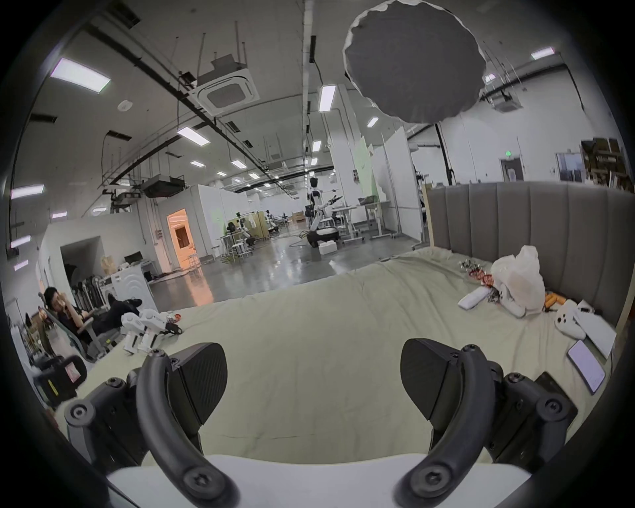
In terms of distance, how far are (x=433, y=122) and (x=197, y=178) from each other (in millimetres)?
8091

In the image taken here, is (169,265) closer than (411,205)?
No

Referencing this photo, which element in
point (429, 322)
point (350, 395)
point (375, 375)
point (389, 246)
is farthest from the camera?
point (389, 246)

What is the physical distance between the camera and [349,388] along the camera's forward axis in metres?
0.333

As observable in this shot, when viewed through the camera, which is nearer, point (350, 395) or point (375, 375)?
point (350, 395)

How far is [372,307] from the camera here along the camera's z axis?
620 mm

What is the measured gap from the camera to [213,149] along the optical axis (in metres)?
5.703

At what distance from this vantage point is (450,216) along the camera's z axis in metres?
0.797

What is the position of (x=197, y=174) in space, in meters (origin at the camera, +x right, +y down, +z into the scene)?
(-4.906, -3.264, 6.214)

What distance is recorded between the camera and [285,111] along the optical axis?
17.466 feet

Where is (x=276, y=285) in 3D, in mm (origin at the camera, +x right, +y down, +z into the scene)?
(-583, 434, 2592)

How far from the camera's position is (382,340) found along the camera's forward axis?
451 millimetres

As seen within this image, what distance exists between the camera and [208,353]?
0.252 feet

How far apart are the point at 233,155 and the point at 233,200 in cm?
183.6

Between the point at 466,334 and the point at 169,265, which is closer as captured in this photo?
the point at 466,334

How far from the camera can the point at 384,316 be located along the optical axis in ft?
1.813

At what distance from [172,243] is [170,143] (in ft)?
12.992

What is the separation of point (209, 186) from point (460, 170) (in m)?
10.297

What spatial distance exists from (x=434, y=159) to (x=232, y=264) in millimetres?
8909

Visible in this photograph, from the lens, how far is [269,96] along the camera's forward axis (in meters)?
4.395

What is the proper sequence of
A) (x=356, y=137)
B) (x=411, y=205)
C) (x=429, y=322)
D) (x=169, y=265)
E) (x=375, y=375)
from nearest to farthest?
(x=375, y=375), (x=429, y=322), (x=411, y=205), (x=356, y=137), (x=169, y=265)

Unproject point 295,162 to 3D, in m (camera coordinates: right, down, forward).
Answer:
(-0.926, -3.792, 7.142)

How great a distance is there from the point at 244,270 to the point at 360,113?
6.428m
